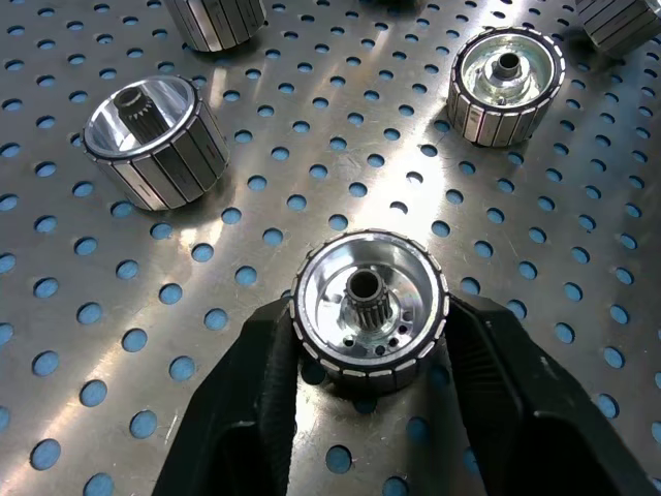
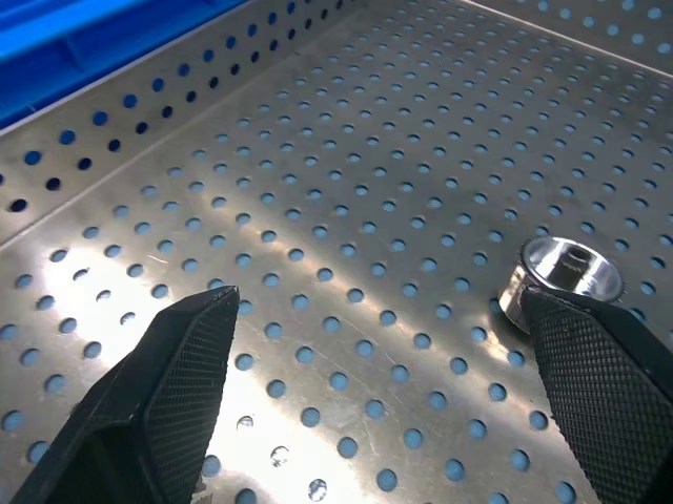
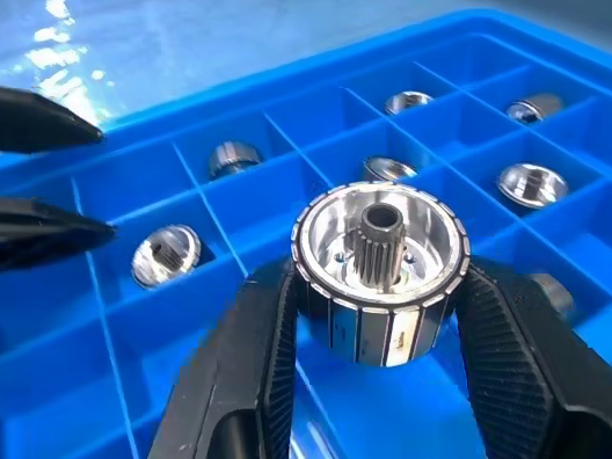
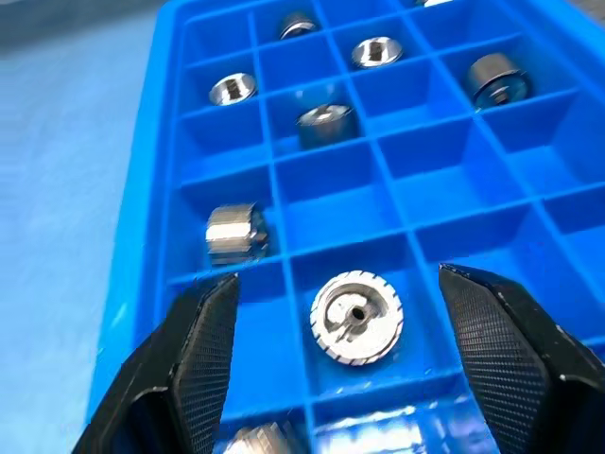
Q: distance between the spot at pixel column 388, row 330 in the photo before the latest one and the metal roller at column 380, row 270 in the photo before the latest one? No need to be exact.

11 mm

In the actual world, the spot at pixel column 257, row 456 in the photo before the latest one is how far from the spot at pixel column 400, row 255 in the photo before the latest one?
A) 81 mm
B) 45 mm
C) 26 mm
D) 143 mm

B) 45 mm

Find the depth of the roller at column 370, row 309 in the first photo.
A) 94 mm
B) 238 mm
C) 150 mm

A) 94 mm

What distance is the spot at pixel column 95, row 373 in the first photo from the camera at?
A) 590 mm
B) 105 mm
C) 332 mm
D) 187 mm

B) 105 mm

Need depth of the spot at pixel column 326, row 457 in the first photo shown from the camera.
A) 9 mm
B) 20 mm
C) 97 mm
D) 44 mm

C) 97 mm

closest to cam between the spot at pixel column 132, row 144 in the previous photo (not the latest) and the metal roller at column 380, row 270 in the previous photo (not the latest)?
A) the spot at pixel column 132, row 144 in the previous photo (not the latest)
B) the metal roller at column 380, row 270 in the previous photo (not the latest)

B) the metal roller at column 380, row 270 in the previous photo (not the latest)

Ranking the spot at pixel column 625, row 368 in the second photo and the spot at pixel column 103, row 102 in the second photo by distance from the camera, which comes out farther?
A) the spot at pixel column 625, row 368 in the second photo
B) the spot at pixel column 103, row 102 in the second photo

B) the spot at pixel column 103, row 102 in the second photo

